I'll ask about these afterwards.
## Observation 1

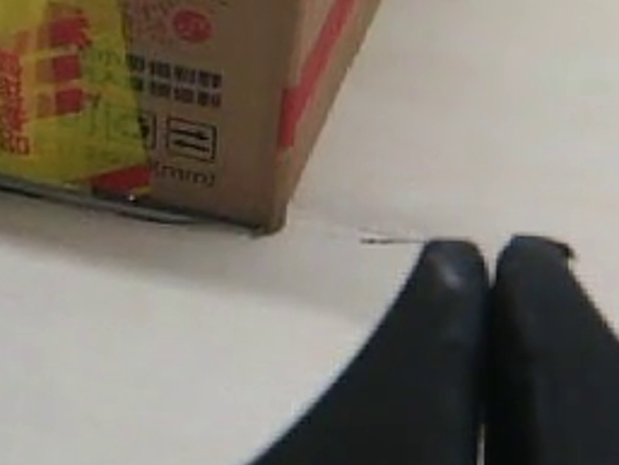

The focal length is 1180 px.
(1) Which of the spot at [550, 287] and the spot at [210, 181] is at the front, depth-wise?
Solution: spot at [550, 287]
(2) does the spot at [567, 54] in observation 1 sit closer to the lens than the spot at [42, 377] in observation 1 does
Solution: No.
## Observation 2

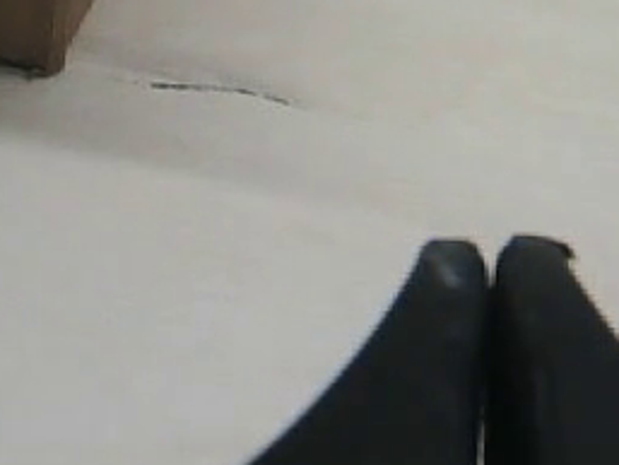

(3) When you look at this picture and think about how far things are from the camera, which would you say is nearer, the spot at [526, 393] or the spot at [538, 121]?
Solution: spot at [526, 393]
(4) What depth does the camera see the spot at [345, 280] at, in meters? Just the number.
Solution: 0.340
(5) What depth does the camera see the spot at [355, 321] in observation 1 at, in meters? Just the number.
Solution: 0.387
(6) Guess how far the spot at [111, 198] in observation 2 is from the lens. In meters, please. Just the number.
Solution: 0.349
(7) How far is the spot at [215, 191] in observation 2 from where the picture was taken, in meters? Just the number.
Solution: 0.357
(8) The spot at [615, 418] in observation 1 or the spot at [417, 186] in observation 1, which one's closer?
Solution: spot at [615, 418] in observation 1
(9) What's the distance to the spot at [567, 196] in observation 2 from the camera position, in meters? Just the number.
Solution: 0.374
